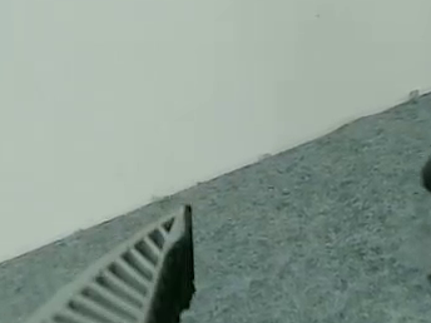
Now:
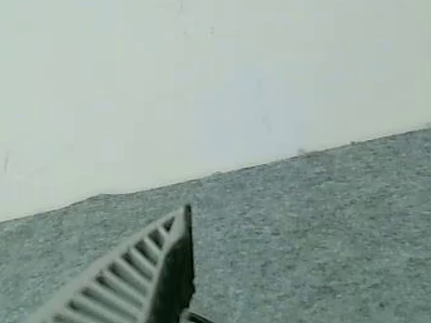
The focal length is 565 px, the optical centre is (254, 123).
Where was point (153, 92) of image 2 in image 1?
[5, 167]
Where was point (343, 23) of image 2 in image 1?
[175, 83]
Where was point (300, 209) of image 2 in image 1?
hidden
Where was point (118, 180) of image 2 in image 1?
out of view
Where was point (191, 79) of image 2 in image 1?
[41, 150]
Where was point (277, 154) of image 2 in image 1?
[133, 204]
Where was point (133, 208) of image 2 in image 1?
out of view
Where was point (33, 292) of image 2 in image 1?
out of view
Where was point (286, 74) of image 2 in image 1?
[131, 133]
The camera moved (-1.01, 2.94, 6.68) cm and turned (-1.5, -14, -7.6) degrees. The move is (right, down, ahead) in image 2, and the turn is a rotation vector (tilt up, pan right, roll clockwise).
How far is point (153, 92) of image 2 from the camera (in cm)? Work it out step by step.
In image 1: (5, 167)
Lens distortion: small
Corrected for the turn = (5, 167) rotated by (1.5, 14, 7.6) degrees = (154, 127)
Disparity in y = 127 - 92 = 35 px
Pixels from centre = 127 - 123 = 4 px
Depth = (focal length * move down - pixels from centre * move ahead) / disparity = (565 * 2.94 - 4 * 6.68) / 35 = (1661.1 - 26.72) / 35 = 1634.38 / 35 = 46.7 cm
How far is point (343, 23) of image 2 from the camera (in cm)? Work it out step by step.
In image 1: (175, 83)
Lens distortion: small
Corrected for the turn = (175, 83) rotated by (1.5, 14, 7.6) degrees = (320, 67)
Disparity in y = 67 - 23 = 44 px
Pixels from centre = 67 - 123 = -56 px
Depth = (focal length * move down - pixels from centre * move ahead) / disparity = (565 * 2.94 - (-56) * 6.68) / 44 = (1661.1 - (-374.08)) / 44 = 2035.18 / 44 = 46.3 cm
